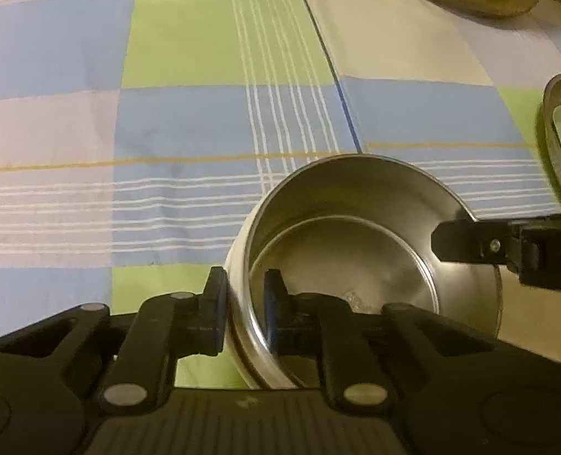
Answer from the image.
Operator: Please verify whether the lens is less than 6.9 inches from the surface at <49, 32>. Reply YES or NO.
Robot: NO
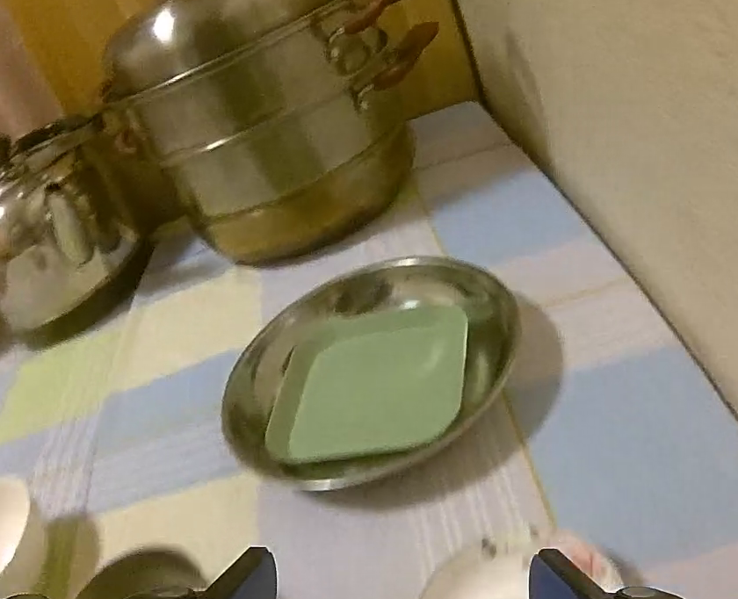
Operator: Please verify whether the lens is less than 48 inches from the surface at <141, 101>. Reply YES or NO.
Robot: YES
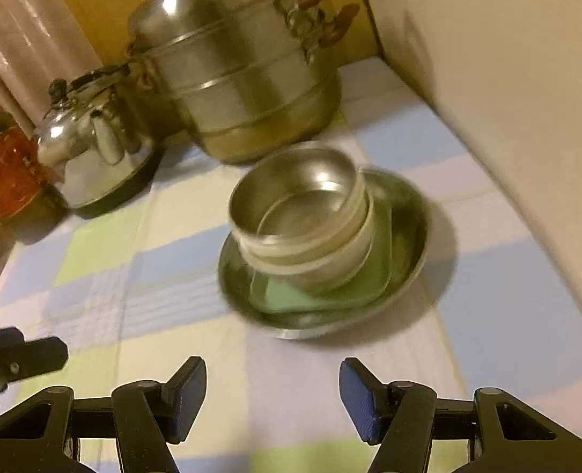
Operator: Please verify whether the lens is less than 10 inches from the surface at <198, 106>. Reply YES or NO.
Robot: NO
